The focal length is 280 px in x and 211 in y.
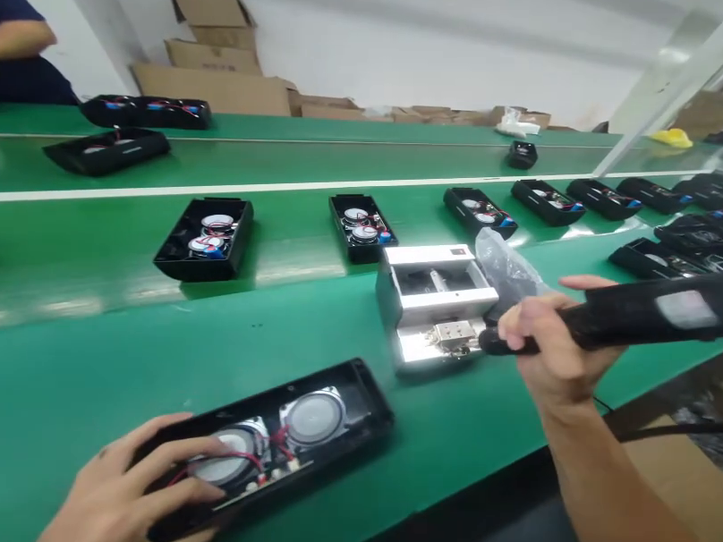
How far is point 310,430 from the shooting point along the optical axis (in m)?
0.309

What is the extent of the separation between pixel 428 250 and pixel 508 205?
24.09 inches

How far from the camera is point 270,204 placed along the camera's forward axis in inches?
28.37

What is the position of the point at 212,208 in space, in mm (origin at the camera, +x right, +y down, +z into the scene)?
(-285, -166, 609)

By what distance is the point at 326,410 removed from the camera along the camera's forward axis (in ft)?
1.050

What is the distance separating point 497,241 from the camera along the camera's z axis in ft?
1.105

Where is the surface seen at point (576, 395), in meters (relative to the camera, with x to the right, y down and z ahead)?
(0.149, 0.116, 0.175)

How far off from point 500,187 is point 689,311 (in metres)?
0.821

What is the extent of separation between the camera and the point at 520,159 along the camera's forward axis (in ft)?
3.124

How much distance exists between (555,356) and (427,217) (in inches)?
24.28

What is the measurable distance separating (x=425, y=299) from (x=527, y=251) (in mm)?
633

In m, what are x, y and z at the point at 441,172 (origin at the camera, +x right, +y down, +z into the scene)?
(0.336, -0.553, 1.101)

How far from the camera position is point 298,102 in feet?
7.625

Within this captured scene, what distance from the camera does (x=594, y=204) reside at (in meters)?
0.747

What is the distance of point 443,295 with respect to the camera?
0.322m

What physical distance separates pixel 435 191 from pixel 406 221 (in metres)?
0.145

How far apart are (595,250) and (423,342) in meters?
0.693

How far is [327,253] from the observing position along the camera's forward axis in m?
0.596
